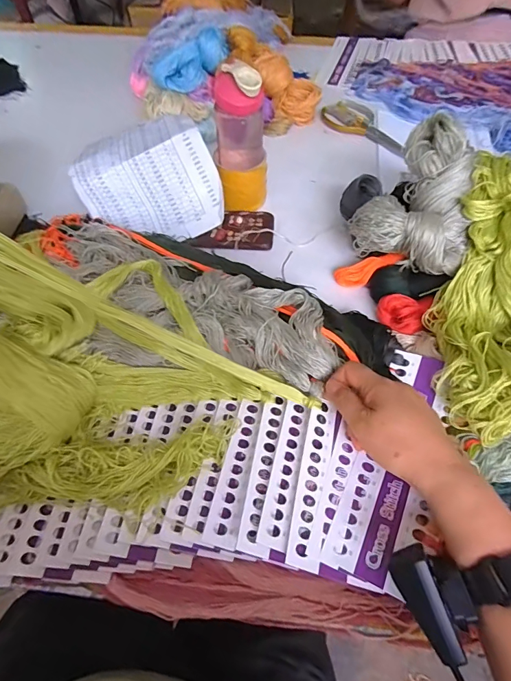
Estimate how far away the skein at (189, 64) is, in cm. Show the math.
Endpoints: (153, 81), (227, 44)
Actual size: about 15.0 cm
Size in pixels = sqrt((227 - 153)^2 + (81 - 44)^2) = 83 px
Focal length: about 390 px
Distance = focal length * actual size / size in pixels = 390 * 15.0 / 83 = 70.5 cm
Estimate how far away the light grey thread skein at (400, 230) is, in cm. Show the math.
Endpoints: (348, 225), (466, 242)
Actual size: about 15.0 cm
Size in pixels = sqrt((466 - 348)^2 + (242 - 225)^2) = 119 px
Distance = focal length * actual size / size in pixels = 390 * 15.0 / 119 = 49.2 cm
